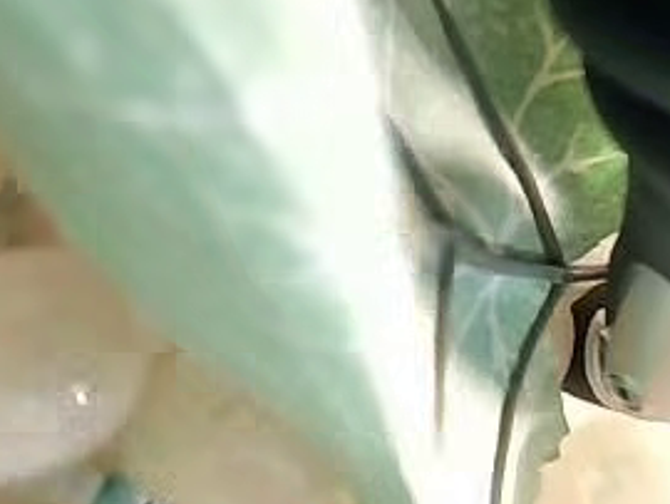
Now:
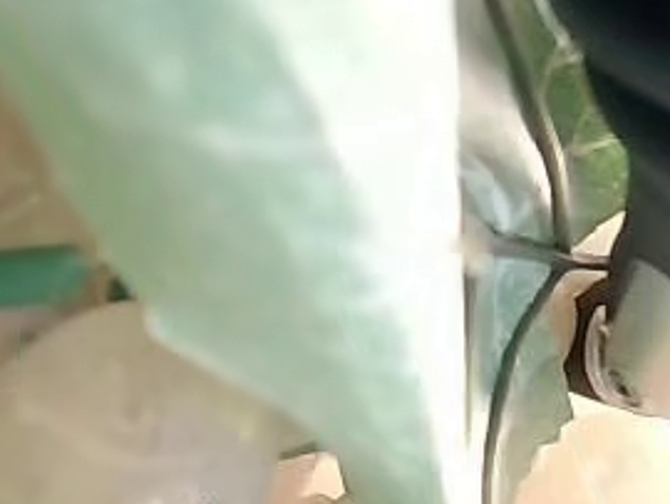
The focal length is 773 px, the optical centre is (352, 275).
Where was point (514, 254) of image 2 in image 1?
moved
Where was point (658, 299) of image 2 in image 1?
on the gripper
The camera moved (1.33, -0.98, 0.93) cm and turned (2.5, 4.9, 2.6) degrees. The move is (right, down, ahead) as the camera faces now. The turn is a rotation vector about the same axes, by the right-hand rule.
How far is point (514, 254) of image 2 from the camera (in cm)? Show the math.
Same point in image 1: it moved, so can't triangulate
Depth by eye ≈ 8.7 cm
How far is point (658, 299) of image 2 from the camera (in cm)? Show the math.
Same point in image 1: it moves with the camera, so can't triangulate
Depth by eye ≈ 8.1 cm
